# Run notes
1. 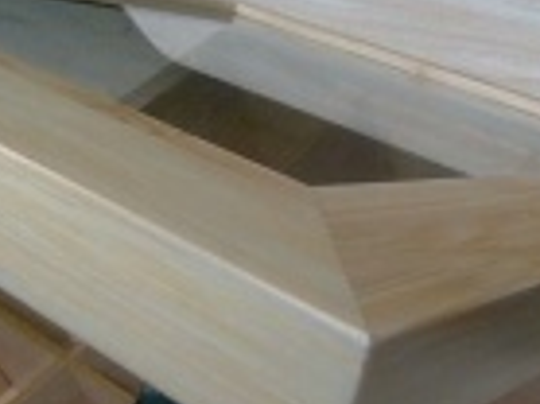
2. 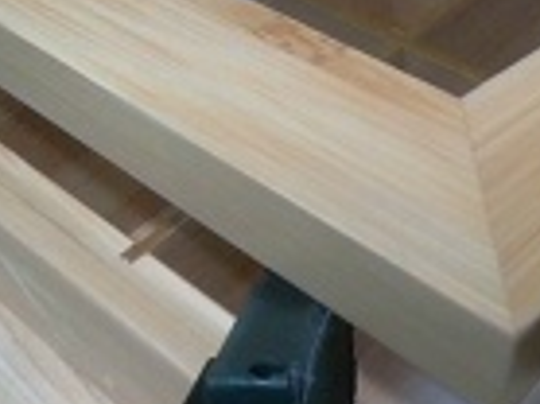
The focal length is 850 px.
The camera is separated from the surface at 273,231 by 89 millimetres.
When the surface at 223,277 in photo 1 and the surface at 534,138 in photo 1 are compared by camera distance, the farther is the surface at 534,138 in photo 1.
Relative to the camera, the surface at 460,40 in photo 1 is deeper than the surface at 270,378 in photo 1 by 385 millimetres.
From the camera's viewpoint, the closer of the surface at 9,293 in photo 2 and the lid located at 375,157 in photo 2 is the lid located at 375,157 in photo 2.
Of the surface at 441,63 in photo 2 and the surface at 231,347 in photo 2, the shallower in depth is the surface at 231,347 in photo 2.
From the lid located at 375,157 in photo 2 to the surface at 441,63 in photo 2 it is 104 millimetres.
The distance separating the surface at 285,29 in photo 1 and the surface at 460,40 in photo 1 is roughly 139 millimetres.
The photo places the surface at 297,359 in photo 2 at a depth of 77 millimetres.
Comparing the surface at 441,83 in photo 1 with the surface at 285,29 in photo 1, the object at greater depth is the surface at 285,29 in photo 1.
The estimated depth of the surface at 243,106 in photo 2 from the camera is 96 millimetres.
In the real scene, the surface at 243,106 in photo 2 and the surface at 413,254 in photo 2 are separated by 29 millimetres, point to point.
